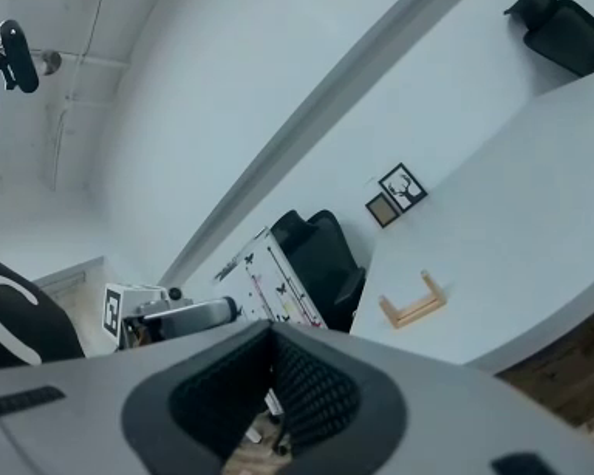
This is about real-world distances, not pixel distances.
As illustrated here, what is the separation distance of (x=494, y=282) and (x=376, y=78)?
1066 mm

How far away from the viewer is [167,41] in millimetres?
1172

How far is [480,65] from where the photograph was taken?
2.442ft

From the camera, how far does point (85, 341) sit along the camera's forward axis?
154.60 inches

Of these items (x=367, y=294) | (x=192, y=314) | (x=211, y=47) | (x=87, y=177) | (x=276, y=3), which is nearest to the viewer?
(x=192, y=314)

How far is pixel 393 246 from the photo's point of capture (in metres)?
0.812

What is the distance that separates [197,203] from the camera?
1.483m

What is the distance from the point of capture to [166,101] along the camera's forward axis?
4.371ft

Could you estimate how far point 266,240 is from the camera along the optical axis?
0.656 feet

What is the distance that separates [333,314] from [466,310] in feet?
3.273

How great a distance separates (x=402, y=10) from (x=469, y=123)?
2.009 ft

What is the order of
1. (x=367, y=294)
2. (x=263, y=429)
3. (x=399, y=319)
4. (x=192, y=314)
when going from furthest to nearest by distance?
(x=263, y=429) > (x=367, y=294) > (x=399, y=319) > (x=192, y=314)

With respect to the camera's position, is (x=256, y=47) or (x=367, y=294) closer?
(x=367, y=294)

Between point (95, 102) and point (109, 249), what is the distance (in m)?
1.482

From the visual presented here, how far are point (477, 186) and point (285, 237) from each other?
0.915m

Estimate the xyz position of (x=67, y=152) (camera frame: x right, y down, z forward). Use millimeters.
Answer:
(-2283, -789, 1634)

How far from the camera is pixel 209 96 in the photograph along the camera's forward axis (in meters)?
1.192

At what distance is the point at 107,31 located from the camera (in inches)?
40.58

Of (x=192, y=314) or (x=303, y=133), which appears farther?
(x=303, y=133)

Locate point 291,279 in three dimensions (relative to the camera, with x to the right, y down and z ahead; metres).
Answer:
(-0.004, 0.034, 0.189)

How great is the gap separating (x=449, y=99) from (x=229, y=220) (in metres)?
1.470

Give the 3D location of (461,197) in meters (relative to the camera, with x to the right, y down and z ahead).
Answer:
(0.538, -0.119, 0.675)

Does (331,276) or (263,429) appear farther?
(263,429)
